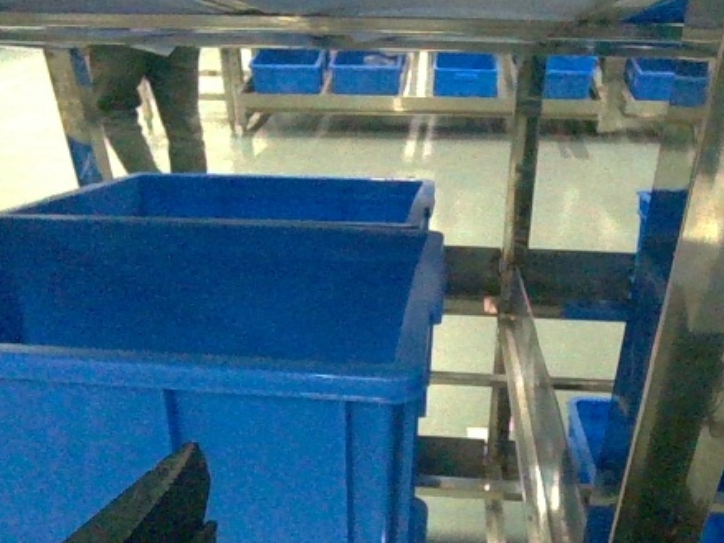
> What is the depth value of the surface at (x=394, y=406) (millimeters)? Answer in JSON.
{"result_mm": 362}
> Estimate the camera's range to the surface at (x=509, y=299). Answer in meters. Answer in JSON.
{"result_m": 0.974}
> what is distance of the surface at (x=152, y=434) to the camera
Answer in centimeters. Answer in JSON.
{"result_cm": 38.1}
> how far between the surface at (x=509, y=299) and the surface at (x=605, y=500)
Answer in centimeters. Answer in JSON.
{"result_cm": 66.3}
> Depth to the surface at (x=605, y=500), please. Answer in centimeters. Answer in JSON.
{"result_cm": 32.2}
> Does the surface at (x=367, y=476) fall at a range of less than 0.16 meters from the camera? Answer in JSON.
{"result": false}
